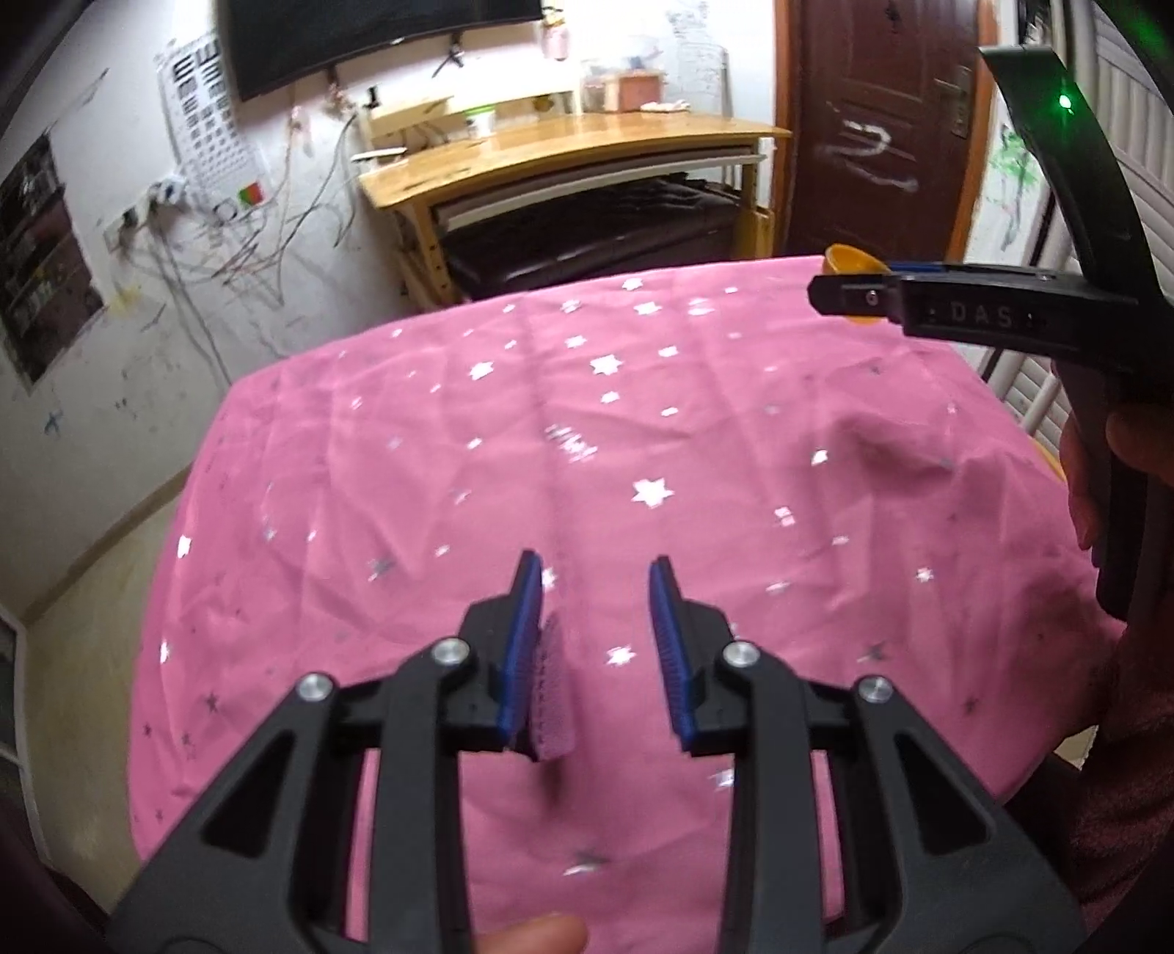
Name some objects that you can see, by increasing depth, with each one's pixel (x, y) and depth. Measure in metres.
- yellow cup: [839, 258]; 0.175 m
- wooden desk: [414, 187]; 0.703 m

